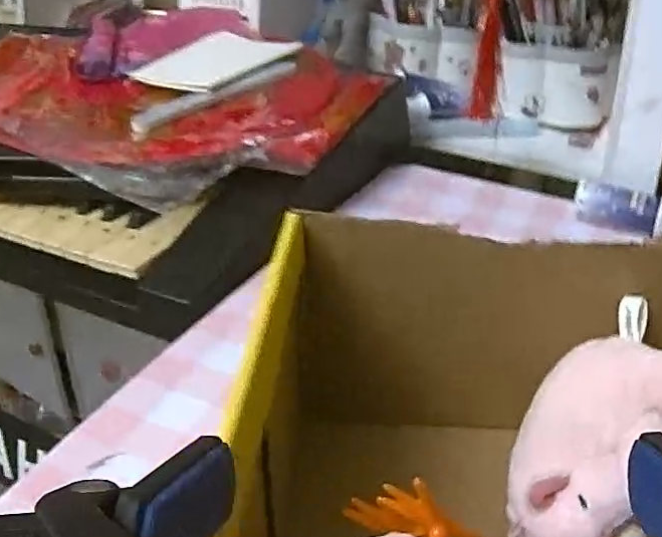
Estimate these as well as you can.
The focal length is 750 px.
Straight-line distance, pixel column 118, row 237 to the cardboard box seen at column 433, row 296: 27 cm.
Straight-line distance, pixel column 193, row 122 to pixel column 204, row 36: 20 cm.
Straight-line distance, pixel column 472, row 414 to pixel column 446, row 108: 46 cm.
